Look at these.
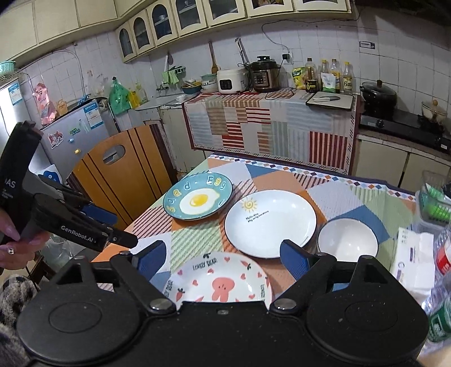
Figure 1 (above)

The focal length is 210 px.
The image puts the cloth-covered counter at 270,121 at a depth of 131.7 centimetres.
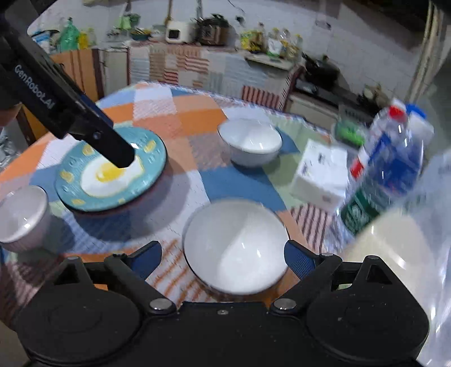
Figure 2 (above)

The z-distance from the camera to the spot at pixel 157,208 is 31.1 centimetres.
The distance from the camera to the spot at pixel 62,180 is 27.2 centimetres.
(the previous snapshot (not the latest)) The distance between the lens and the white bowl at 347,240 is 35.3 centimetres.
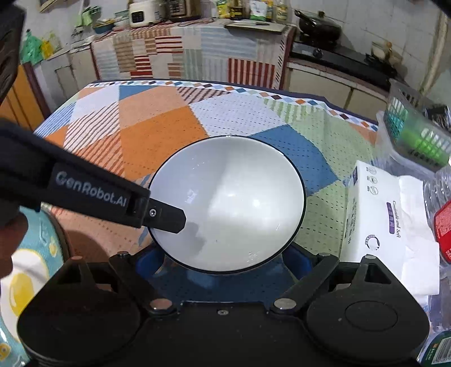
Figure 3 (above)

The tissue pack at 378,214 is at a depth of 14.5 centimetres.
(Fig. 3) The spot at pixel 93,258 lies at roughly 18.3 centimetres from the camera.
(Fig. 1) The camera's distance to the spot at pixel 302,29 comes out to 108.6 centimetres.
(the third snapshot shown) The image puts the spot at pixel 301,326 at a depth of 4.8 centimetres.
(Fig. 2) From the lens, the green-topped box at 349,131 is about 38.5 centimetres away.
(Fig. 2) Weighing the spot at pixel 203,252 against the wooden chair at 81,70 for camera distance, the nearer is the spot at pixel 203,252.
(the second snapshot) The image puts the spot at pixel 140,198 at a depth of 27.0 centimetres.
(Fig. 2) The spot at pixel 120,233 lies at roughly 27.4 centimetres from the camera.
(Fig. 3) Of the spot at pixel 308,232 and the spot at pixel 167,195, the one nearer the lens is the spot at pixel 167,195.
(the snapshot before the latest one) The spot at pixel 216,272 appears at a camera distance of 24.1 centimetres.
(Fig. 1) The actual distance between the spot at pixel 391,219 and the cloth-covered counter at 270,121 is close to 109.3 centimetres.
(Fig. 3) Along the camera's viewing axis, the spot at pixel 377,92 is 74.7 centimetres out.
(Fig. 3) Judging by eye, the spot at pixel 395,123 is 19.3 centimetres from the camera.
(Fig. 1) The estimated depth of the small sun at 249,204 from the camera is 51.4 centimetres.
